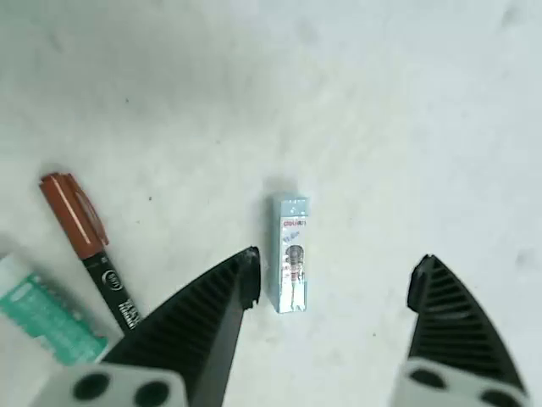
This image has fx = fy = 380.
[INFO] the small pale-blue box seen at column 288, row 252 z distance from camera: 0.206 metres.
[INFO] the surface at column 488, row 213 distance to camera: 0.257 metres.
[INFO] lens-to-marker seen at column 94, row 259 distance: 0.188 metres.
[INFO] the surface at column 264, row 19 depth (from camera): 0.203 metres.
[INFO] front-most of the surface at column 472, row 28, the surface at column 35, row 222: The surface at column 35, row 222.
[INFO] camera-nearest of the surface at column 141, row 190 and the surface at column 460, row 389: The surface at column 460, row 389.
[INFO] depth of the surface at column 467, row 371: 0.079 metres.
